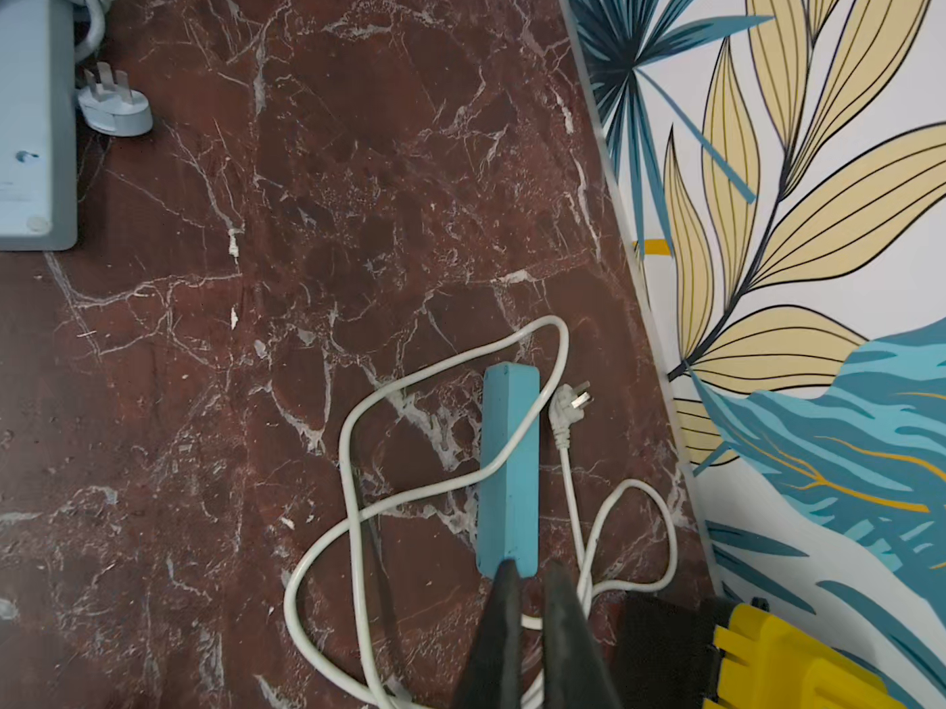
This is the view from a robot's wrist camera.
From the fingertips, how far forward (along the gripper axis) is the plug at pixel (569, 402)?
A. 294 millimetres
B. 191 millimetres
C. 81 millimetres
D. 124 millimetres
A.
Measure the sideways offset of the teal power strip at pixel (510, 492) from the jaws.
left: 17 millimetres
Does aligning the hand with the plug at pixel (569, 402) involve moving right?
A. No
B. Yes
B.
